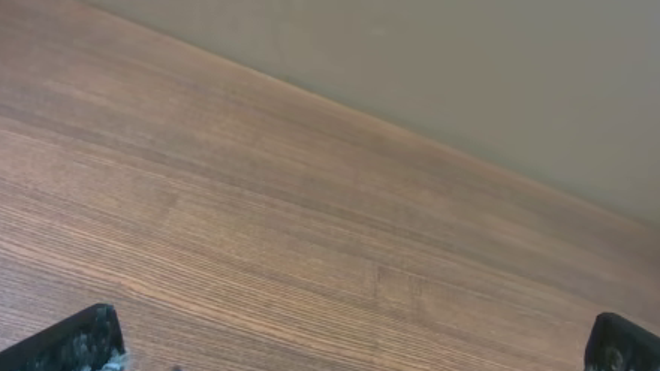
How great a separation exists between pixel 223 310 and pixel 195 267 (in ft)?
0.124

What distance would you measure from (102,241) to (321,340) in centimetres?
15.2

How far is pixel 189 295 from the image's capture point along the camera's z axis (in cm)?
30.8

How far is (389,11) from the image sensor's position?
1.876 ft

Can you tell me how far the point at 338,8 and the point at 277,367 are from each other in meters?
0.430

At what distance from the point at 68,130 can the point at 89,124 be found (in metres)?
0.019

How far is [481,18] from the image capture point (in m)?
0.566

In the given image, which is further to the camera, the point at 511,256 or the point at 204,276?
the point at 511,256

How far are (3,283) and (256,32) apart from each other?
41.6 cm

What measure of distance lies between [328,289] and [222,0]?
395 mm

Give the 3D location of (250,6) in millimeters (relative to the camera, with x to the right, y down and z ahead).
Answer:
(-95, -216, 582)

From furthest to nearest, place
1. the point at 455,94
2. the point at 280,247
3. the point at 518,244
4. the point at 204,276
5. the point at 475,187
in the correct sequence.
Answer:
the point at 455,94
the point at 475,187
the point at 518,244
the point at 280,247
the point at 204,276

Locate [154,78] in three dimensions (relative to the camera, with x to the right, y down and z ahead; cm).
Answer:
(-17.9, -11.0, 50.5)

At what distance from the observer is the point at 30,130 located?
0.373 m

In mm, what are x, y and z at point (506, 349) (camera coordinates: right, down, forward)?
(136, 126, 370)

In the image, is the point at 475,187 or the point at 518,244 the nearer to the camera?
the point at 518,244

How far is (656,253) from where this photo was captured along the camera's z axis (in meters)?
0.616

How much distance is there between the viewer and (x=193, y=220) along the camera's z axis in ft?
1.181

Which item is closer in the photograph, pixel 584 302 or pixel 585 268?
pixel 584 302

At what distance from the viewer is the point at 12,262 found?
11.13 inches

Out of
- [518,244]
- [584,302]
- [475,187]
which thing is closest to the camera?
[584,302]

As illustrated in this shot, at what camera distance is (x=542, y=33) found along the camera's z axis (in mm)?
568

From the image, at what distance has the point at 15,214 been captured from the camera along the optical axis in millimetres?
309
